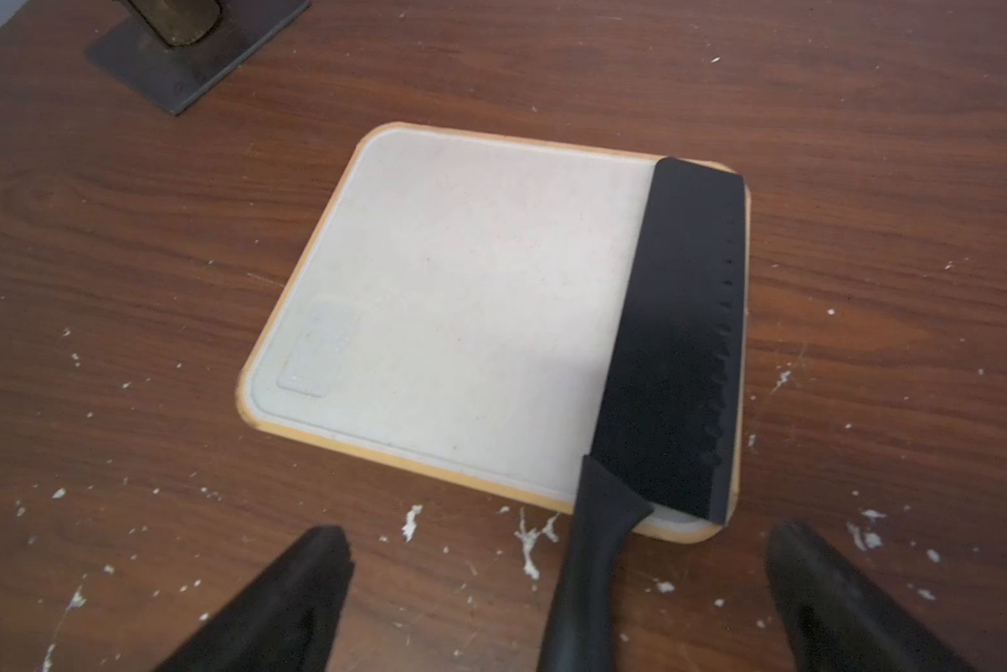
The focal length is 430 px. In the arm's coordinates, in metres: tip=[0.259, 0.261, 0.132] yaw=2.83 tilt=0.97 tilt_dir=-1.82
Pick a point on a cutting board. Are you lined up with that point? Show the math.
Cutting board: pixel (430, 357)
Spot straight below the gripper: (564, 539)
Offset right in the image ≈ -0.073 m
Offset up in the image ≈ 0.080 m
Image right, in the arm's axes = (cos(yaw), sin(yaw)) = (cos(2.83), sin(2.83)) = (-0.952, 0.307)
Image up, in the arm's axes = (-sin(yaw), cos(yaw)) = (-0.307, -0.952)
Move = offset right × image right + offset up × image up = -0.073 × (-0.952, 0.307) + 0.080 × (-0.307, -0.952) = (0.045, -0.099) m
Target = tip + move = (0.259, 0.261) + (0.045, -0.099) = (0.304, 0.162) m
Length of the move = √(0.045² + (-0.099)²) = 0.109 m
Lined up (within 0.02 m)? 0.109 ≥ 0.02, so no
